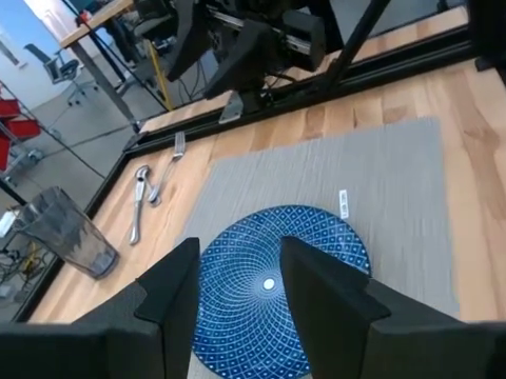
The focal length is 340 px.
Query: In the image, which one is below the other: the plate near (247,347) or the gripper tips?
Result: The plate near (247,347).
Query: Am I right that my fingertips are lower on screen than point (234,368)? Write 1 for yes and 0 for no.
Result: 0.
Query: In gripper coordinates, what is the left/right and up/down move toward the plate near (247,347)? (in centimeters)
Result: Right 2.8 centimetres, down 21.4 centimetres.
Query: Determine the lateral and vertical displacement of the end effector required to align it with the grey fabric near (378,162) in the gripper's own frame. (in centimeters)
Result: Right 21.2 centimetres, down 6.0 centimetres.
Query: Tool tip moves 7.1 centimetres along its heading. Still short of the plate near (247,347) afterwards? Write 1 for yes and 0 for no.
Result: 1
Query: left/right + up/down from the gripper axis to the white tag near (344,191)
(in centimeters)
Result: Right 16.5 centimetres, down 9.4 centimetres.
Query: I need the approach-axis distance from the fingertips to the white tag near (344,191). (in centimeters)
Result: 32.3 centimetres.
